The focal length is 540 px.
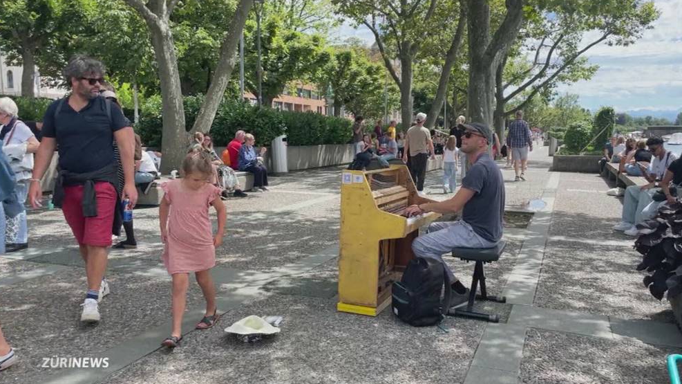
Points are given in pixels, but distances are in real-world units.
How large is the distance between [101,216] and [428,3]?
761 inches

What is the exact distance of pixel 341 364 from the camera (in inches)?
134

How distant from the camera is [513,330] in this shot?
4.04 metres

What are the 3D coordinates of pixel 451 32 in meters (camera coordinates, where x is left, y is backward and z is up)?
(-4.52, -22.11, 6.53)

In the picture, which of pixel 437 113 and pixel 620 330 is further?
pixel 437 113

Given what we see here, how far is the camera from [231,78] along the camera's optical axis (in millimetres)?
28788

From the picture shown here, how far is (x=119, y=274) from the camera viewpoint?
212 inches

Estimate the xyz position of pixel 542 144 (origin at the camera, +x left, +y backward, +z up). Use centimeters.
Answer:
(-2337, -6250, 552)

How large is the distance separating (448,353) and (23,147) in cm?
507

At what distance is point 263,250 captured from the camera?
21.5ft

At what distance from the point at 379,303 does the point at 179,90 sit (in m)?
9.19

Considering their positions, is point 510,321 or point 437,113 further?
point 437,113

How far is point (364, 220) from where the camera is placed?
419cm

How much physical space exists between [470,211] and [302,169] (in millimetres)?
13684

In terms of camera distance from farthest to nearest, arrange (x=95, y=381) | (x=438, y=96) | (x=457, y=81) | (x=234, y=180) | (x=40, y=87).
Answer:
1. (x=40, y=87)
2. (x=457, y=81)
3. (x=438, y=96)
4. (x=234, y=180)
5. (x=95, y=381)

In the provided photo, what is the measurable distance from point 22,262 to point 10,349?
2.86m

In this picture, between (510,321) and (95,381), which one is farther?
(510,321)

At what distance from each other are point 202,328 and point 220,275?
1.49 metres

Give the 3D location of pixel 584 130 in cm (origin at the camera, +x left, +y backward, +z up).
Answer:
(-1041, -2303, 262)

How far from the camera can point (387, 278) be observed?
15.9 ft

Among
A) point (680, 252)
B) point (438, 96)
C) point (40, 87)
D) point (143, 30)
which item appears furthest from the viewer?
point (40, 87)

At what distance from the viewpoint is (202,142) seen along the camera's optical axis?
10.9 m

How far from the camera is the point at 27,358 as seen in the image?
3440 millimetres
